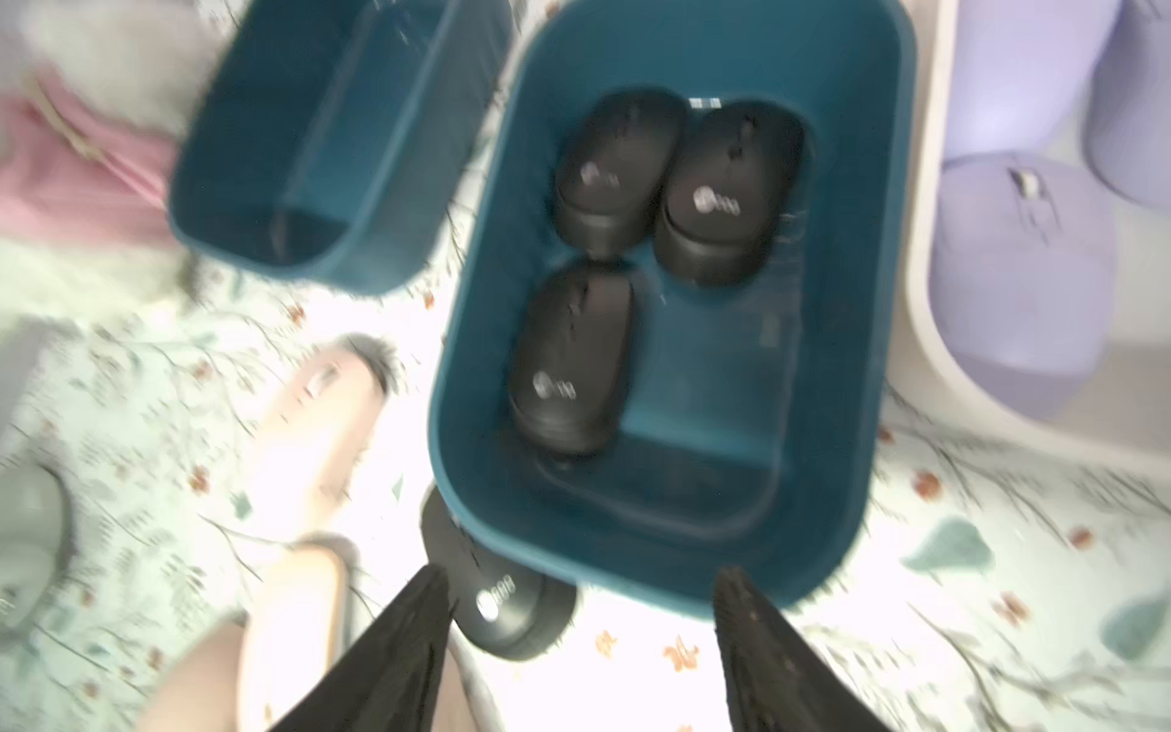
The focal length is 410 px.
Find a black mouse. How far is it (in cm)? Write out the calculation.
Pixel: (612, 169)
Opposite edges: (586, 253), (639, 89)
Span in pixels = sqrt((639 - 586)^2 + (253 - 89)^2) = 172 px
True span: about 10.0 cm
Depth = focal length * true span / span in pixels = 410 * 10.0 / 172 = 23.8 cm
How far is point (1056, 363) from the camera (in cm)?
14.9
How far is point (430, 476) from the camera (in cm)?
24.4
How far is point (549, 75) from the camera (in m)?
0.219
